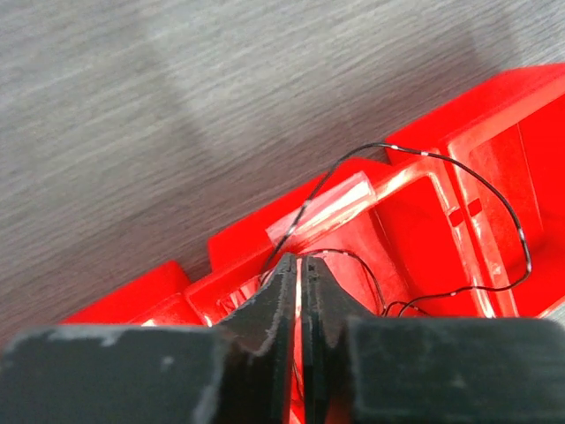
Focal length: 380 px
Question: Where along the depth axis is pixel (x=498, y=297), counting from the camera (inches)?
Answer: 7.1 in

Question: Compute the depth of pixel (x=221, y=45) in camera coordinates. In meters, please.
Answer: 0.197 m

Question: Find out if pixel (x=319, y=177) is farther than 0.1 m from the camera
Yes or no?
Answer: yes

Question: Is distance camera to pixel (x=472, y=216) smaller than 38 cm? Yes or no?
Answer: yes

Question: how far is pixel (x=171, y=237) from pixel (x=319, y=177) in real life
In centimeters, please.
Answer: 9.0 cm

